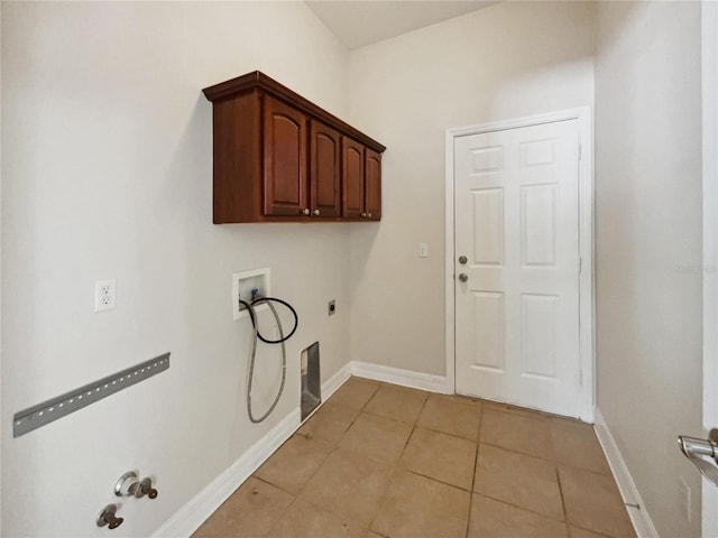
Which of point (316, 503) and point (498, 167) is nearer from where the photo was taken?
point (316, 503)

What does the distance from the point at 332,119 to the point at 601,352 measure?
7.31 feet

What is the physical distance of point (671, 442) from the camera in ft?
3.73

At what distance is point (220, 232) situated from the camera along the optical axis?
5.06 ft

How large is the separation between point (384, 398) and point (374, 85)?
2.64 m

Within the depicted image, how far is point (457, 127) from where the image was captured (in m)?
2.40

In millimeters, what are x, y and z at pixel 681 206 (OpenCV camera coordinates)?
(1117, -216, 1073)

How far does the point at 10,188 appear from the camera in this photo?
0.86m

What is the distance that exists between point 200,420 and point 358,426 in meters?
1.07

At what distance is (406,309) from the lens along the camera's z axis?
8.77 ft

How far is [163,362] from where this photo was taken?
1293 mm

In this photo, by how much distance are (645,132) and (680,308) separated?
0.79 meters

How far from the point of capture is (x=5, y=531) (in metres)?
0.87

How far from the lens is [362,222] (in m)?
2.65

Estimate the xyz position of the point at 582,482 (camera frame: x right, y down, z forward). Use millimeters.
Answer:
(1175, 1122, 1627)

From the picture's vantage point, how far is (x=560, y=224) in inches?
84.0

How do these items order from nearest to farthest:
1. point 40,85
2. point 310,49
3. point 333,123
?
point 40,85
point 333,123
point 310,49

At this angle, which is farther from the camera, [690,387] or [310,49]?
[310,49]

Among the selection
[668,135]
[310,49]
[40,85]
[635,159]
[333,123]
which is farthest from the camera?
[310,49]

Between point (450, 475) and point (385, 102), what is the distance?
8.98 feet

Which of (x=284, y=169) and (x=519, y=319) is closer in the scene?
(x=284, y=169)

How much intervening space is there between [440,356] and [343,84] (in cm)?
248

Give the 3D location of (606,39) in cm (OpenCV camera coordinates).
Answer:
(144, -133, 180)
